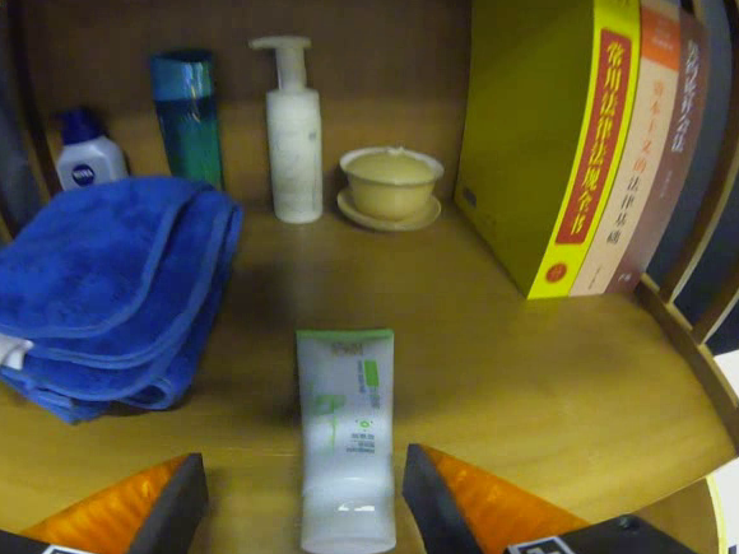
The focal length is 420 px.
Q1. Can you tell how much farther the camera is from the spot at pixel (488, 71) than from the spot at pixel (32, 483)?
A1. 15.6 centimetres.

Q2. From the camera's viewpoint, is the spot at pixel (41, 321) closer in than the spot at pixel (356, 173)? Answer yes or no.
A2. Yes.

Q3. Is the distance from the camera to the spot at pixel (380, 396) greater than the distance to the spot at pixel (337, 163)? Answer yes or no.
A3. No.

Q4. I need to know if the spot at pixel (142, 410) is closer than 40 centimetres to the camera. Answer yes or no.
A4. Yes.

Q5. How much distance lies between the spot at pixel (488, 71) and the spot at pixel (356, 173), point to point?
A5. 15.6 centimetres.

